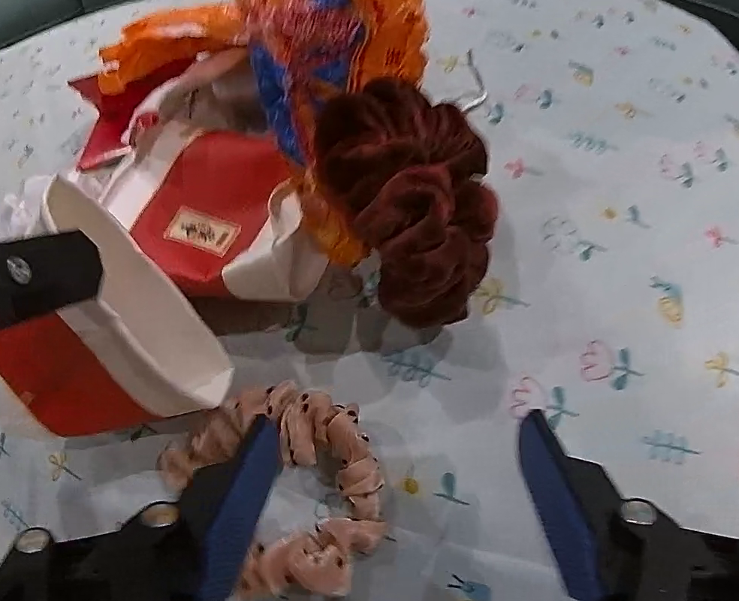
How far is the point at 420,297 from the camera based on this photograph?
137 millimetres

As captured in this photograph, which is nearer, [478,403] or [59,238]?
[59,238]

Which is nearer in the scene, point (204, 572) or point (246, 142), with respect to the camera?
point (204, 572)

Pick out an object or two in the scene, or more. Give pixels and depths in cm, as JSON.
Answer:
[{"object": "dark red scrunchie", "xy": [413, 199], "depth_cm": 12.7}, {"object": "pink dotted scrunchie", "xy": [321, 492], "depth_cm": 14.4}]

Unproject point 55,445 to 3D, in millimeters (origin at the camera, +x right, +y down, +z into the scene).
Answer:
(-138, 62, 162)

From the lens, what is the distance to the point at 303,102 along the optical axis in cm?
13.1

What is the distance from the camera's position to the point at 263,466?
10.3 cm

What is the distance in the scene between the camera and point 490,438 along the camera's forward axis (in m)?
0.14

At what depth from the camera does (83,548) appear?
68mm

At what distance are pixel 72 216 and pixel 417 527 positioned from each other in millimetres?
140

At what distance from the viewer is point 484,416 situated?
0.487 ft

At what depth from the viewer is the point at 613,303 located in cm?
15.8

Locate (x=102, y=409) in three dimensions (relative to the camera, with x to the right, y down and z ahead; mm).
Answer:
(-89, 35, 132)

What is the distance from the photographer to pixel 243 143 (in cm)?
17.0

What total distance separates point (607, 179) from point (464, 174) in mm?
82

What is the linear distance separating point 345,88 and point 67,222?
0.318 ft

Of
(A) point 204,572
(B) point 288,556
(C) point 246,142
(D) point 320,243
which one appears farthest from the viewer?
(C) point 246,142

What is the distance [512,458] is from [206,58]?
218 mm
